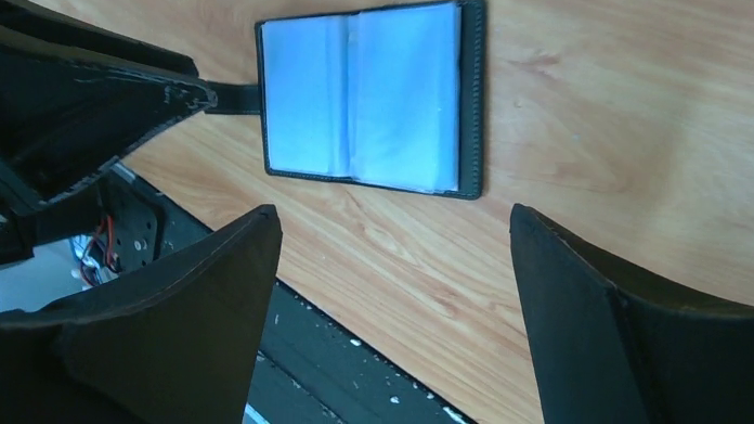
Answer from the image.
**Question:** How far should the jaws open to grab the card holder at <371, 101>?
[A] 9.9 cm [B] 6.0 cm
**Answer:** [A]

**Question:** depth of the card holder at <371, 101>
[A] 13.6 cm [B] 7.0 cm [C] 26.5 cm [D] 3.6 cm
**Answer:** [C]

